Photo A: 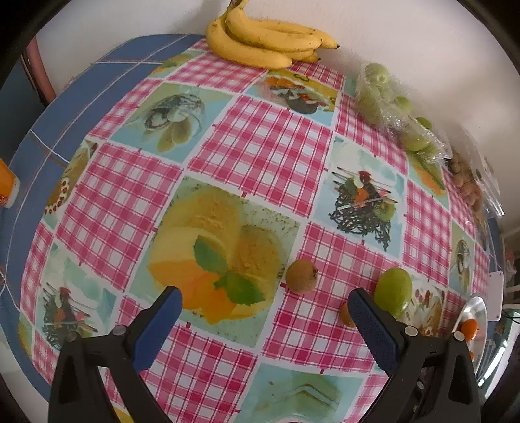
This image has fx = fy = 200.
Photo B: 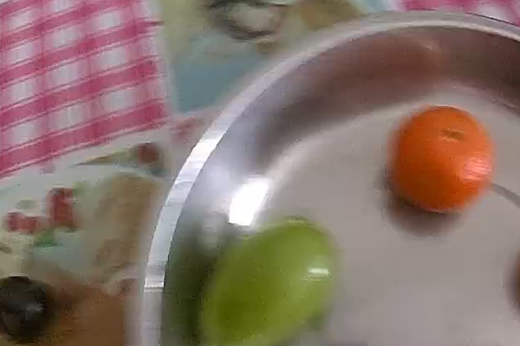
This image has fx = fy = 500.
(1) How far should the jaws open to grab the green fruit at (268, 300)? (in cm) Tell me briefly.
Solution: My estimate is 5.2 cm.
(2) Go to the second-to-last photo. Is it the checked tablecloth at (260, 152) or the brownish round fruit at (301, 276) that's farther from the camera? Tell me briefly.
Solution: That would be the checked tablecloth.
